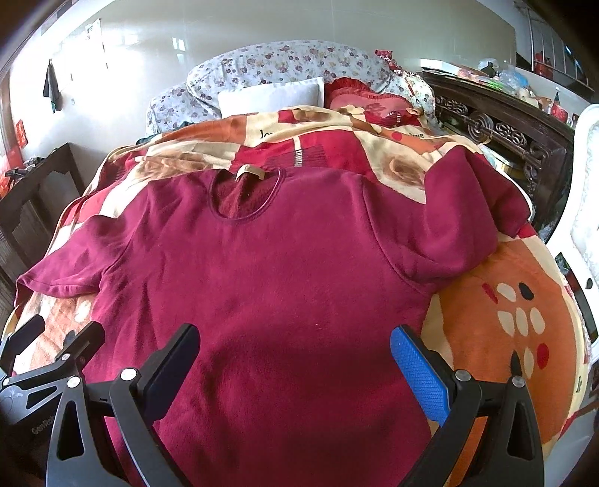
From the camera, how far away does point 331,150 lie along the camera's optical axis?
14.80 inches

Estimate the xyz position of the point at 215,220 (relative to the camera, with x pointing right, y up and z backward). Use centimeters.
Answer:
(-9.8, 4.6, -26.7)

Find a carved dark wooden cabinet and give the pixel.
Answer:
(498,124)

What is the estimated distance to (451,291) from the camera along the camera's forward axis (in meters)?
0.20

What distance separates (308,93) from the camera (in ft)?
2.24

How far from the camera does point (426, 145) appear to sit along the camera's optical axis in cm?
44.6

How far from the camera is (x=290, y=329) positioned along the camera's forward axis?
0.573 ft

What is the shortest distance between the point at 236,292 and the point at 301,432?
13.4 centimetres

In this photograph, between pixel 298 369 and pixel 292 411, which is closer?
pixel 292 411

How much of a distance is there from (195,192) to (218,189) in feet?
0.10

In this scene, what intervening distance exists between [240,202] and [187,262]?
3.71 inches

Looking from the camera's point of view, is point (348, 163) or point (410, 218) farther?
point (348, 163)

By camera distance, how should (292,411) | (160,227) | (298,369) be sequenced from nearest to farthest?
(292,411) < (298,369) < (160,227)

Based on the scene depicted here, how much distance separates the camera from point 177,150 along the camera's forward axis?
1.348 feet

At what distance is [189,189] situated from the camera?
286mm

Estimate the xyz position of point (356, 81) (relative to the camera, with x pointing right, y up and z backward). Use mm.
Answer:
(252, 721, -716)

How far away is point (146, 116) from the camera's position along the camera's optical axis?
733 mm

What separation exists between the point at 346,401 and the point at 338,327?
0.194 ft
